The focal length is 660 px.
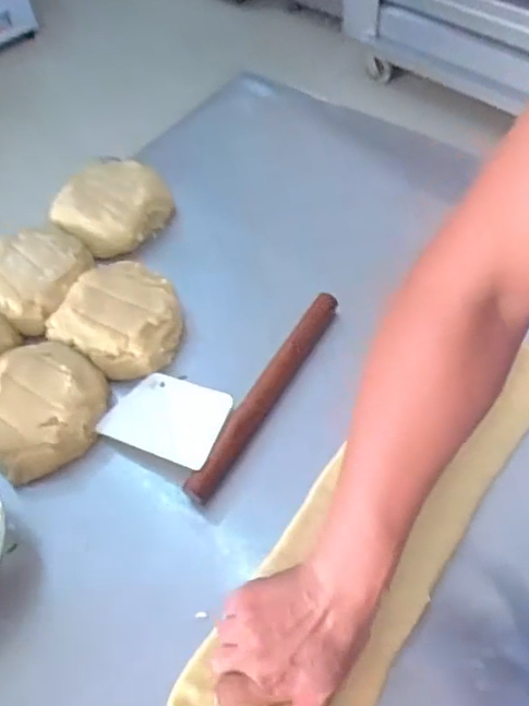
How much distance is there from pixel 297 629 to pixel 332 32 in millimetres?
2275

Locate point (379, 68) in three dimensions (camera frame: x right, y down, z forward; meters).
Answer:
(0.392, -0.976, 2.261)

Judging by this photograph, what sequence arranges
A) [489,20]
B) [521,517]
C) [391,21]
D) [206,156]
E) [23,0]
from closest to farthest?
1. [521,517]
2. [206,156]
3. [489,20]
4. [391,21]
5. [23,0]

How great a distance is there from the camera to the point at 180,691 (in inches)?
21.19

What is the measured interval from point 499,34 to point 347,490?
1.865m

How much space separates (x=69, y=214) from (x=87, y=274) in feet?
0.425

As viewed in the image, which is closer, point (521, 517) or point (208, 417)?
point (208, 417)

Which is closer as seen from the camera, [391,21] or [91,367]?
[91,367]

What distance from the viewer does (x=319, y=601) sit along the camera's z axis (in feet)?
1.625

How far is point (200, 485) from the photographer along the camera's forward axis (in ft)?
2.102

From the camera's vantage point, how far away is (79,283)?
2.523 ft

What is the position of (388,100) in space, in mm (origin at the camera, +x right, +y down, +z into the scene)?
(427, -865, 2265)

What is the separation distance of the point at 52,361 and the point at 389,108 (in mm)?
1883

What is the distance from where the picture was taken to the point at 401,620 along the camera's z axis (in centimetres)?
55.9

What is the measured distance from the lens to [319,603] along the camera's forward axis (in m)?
0.495

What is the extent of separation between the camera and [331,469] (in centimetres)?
64.1

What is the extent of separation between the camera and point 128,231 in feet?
2.763

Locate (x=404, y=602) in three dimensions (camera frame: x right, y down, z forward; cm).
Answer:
(12.0, 21.5, 56.7)

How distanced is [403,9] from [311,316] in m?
1.755

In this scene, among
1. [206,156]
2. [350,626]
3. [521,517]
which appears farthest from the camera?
[206,156]

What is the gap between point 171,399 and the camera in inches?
28.22

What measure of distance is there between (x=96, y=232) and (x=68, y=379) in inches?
9.13

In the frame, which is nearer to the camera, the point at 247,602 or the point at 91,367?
the point at 247,602
